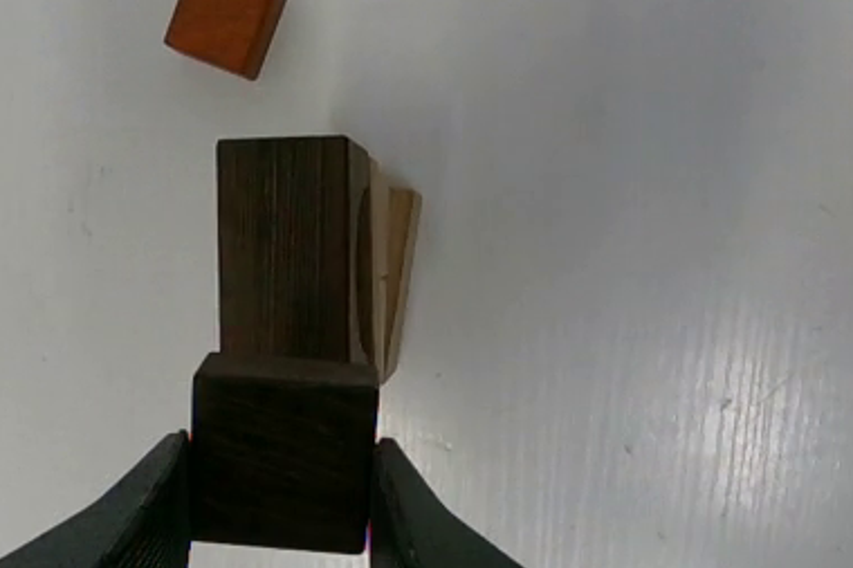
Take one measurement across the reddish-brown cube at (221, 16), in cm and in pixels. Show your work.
True span ≈ 3.2 cm
Edge pixels: (178, 1), (273, 35)
Span in pixels = √((273 − 178)² + (35 − 1)²) = 101 px
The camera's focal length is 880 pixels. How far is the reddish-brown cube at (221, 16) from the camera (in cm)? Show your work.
Depth = focal length × true span ÷ span in pixels = 880 × 3.2 ÷ 101 = 27.9 cm
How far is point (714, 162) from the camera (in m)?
0.267
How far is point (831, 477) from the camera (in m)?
0.271
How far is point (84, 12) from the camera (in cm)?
30.3
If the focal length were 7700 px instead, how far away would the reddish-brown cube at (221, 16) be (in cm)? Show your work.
Depth = focal length × true span ÷ span in pixels = 7700 × 3.2 ÷ 101 = 244.0 cm
